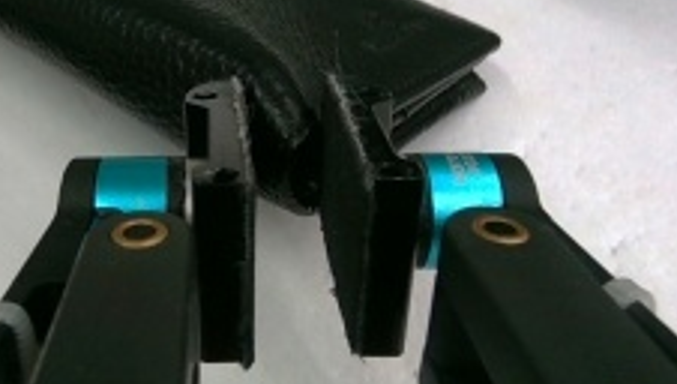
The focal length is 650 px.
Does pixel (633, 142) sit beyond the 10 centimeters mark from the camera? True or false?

True

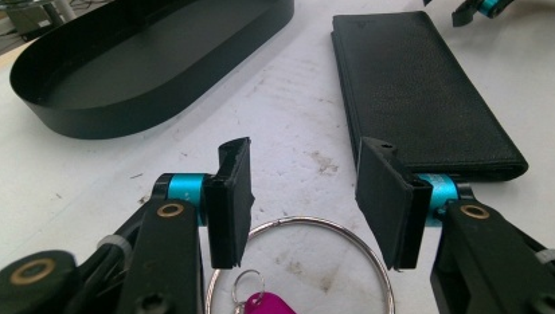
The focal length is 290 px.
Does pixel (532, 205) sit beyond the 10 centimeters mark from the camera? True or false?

True

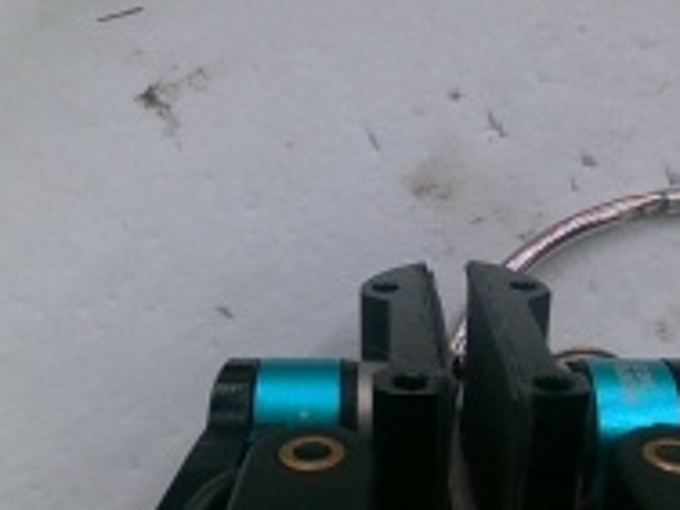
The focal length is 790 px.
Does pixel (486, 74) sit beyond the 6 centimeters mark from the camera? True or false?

True

